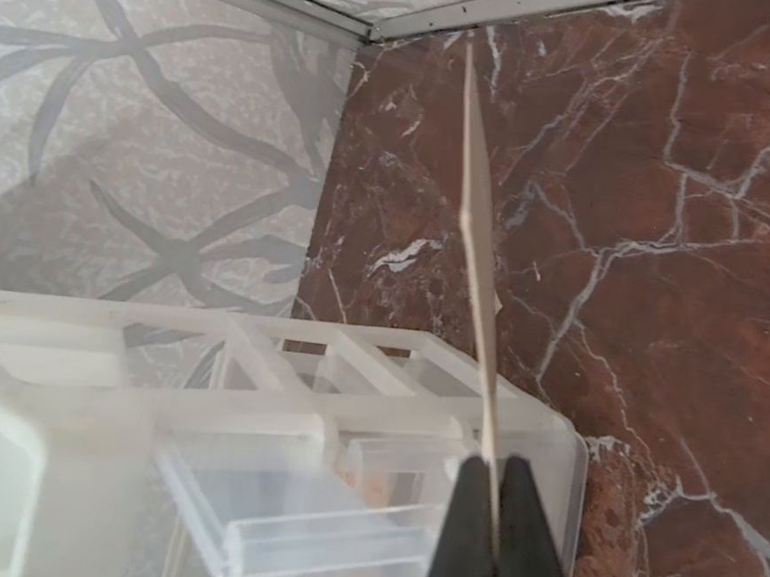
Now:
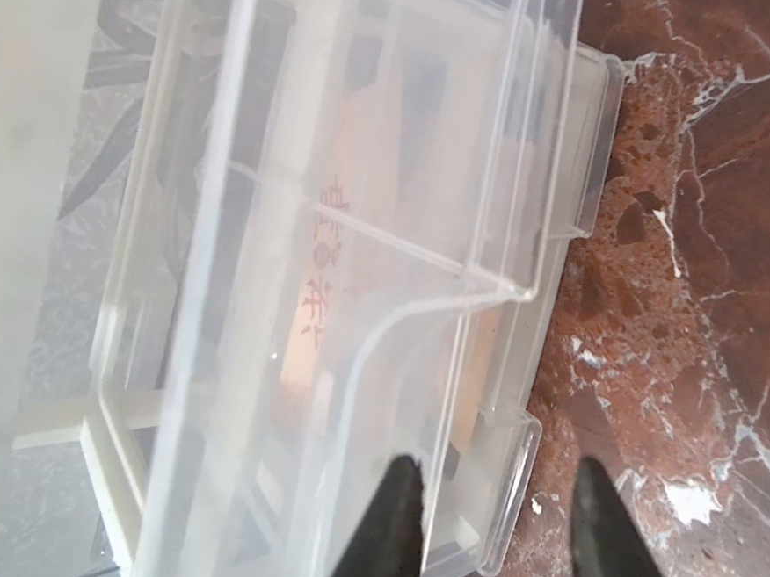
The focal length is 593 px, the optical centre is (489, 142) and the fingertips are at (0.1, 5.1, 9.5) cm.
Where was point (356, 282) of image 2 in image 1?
out of view
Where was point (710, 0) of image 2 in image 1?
[654, 401]
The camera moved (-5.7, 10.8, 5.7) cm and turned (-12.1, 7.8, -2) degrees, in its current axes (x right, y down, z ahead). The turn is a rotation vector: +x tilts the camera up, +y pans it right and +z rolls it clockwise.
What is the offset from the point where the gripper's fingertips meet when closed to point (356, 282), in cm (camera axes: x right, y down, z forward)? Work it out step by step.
Same point in image 1: out of view, so can't triangulate
Depth by eye ≈ 12.9 cm
Right of the camera ≈ -2.9 cm
Down from the camera ≈ 2.8 cm
From the fingertips = (right, down, depth) - fingertips = (-2.9, 2.8, 12.9) - (0.1, 5.1, 9.5) = (-3.0, -2.3, 3.4) cm
Is that point where the fingertips would close? no
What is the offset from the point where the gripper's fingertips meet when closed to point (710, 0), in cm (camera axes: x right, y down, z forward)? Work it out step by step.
Same point in image 1: (654, 401)
Lens distortion: small, but non-square pixels can throw off triangulation
Depth by eye ≈ 24.5 cm
Right of the camera ≈ 9.2 cm
Down from the camera ≈ -5.5 cm
From the fingertips = (right, down, depth) - fingertips = (9.2, -5.5, 24.5) - (0.1, 5.1, 9.5) = (9.1, -10.6, 15.0) cm
Is that point where the fingertips would close? no
